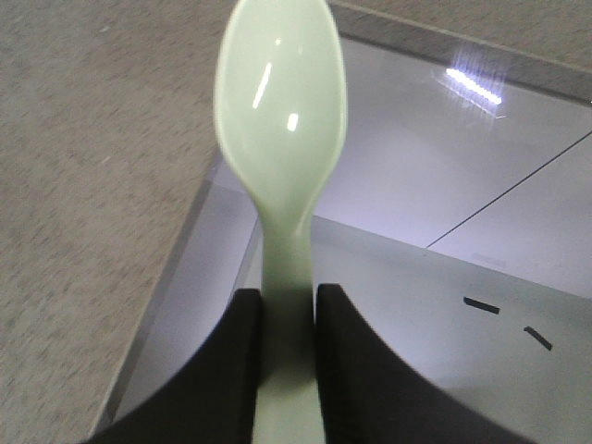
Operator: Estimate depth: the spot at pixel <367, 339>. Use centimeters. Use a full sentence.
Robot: The distance between the lens and the spot at pixel <367, 339> is 9.0 centimeters.
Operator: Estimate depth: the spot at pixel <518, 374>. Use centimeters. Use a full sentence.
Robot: The distance between the lens and the spot at pixel <518, 374> is 114.5 centimeters.
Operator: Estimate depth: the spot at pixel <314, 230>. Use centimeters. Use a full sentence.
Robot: The distance between the lens and the spot at pixel <314, 230> is 123.1 centimeters.
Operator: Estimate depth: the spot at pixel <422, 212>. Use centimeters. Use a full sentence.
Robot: The distance between the lens and the spot at pixel <422, 212> is 93.8 centimeters.
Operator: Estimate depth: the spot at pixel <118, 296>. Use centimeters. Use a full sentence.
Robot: The distance between the lens and the spot at pixel <118, 296> is 36.2 centimeters.
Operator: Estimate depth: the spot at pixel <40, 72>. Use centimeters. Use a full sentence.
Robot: The distance between the lens and the spot at pixel <40, 72> is 43.3 centimeters.
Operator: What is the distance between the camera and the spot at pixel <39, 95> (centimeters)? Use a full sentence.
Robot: Seen from the camera, the spot at pixel <39, 95> lies at a depth of 42.3 centimeters.
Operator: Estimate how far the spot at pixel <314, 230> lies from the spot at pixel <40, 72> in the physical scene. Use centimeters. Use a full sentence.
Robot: Taking depth into account, the spot at pixel <40, 72> and the spot at pixel <314, 230> are 87.8 centimeters apart.
